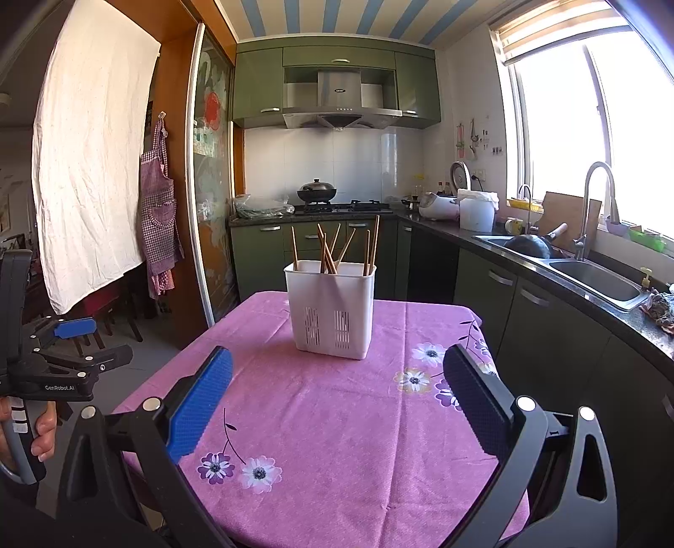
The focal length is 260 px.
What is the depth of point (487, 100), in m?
1.247
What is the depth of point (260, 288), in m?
2.006
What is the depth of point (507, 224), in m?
1.151
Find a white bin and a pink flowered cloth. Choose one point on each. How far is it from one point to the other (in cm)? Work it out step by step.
White bin: at (331, 307), depth ≈ 41.0 cm
Pink flowered cloth: at (333, 452), depth ≈ 26.2 cm
Offset in the image plane ≈ 16.3 cm
Depth offset = 41.0 − 26.2 = 14.8 cm
Total distance = √(offset in the image plane² + depth offset²) = √(16.3² + 14.8²) = 22.0 cm
